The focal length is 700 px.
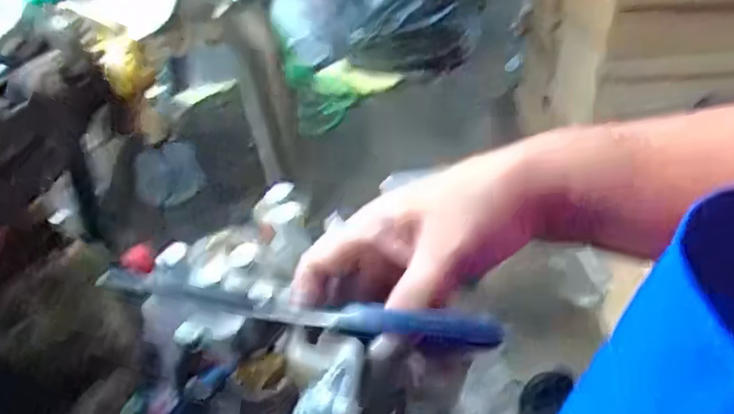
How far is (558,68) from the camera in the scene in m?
1.290

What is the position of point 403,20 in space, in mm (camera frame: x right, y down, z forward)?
(87, -438, 1650)

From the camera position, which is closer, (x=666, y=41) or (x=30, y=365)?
(x=30, y=365)

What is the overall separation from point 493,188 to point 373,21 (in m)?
1.386

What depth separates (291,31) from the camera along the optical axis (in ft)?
5.385

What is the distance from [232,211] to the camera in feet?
4.129

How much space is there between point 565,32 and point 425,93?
485mm

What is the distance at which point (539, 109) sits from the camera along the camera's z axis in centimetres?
139.4

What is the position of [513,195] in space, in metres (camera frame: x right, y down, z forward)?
(0.070, -0.005, 0.332)

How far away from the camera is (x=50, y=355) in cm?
58.3

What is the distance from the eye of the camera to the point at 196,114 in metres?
1.604

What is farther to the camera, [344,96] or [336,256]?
[344,96]

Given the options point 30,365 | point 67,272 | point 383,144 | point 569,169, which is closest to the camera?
point 569,169

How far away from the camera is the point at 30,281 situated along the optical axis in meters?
0.627

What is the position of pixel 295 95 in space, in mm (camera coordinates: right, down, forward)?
(-146, -229, 1439)

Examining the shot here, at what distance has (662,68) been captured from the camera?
105.7 centimetres

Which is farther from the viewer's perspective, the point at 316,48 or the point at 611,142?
the point at 316,48

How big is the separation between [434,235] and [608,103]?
2.798ft

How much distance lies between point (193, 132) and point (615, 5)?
96.4 centimetres

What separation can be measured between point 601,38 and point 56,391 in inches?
40.29

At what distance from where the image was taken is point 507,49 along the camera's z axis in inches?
63.25

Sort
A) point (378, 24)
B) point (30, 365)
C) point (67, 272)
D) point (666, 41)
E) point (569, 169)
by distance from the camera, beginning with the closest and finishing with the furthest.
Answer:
point (569, 169) → point (30, 365) → point (67, 272) → point (666, 41) → point (378, 24)

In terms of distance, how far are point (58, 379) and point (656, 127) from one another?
1.615ft
